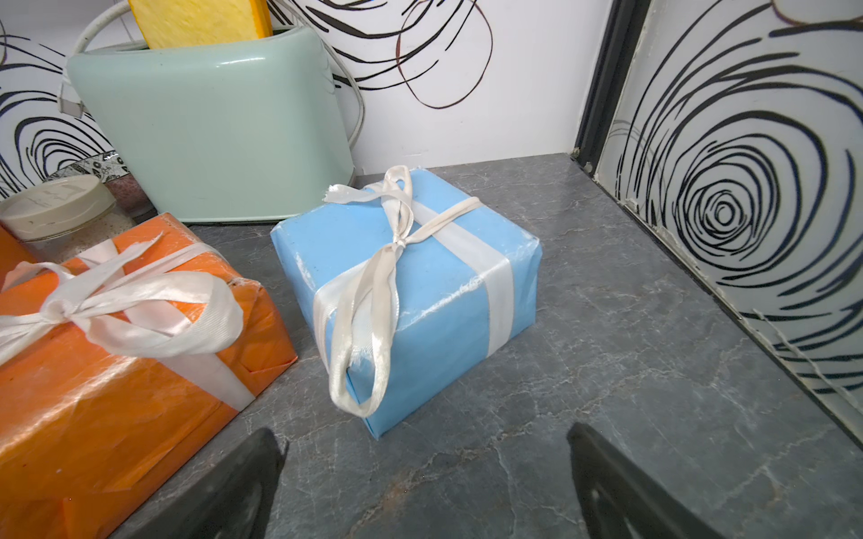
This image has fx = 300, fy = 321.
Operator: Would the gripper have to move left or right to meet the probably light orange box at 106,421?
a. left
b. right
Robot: a.
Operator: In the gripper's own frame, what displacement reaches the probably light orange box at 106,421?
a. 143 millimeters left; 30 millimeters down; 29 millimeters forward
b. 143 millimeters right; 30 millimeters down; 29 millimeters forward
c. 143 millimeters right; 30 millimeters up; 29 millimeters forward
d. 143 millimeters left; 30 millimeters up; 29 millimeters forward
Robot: a.
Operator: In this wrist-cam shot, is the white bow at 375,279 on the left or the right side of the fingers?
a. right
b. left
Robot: b.
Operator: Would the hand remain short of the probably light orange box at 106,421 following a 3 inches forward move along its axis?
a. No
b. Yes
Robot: a.
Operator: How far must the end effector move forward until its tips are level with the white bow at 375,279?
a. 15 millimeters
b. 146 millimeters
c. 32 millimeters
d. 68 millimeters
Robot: d.
